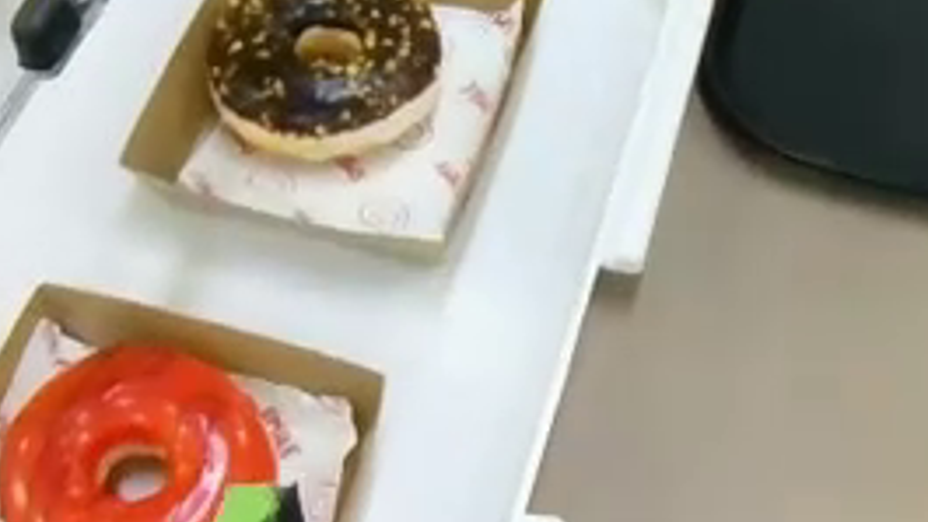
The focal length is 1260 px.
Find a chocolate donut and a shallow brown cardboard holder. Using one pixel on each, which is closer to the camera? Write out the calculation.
Chocolate donut: pixel (330, 50), depth ≈ 49.3 cm
Shallow brown cardboard holder: pixel (96, 320), depth ≈ 42.0 cm
Depths: 42.0 < 49.3
Closer: shallow brown cardboard holder
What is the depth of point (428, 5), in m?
0.542
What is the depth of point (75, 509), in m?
0.366
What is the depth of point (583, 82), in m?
0.524
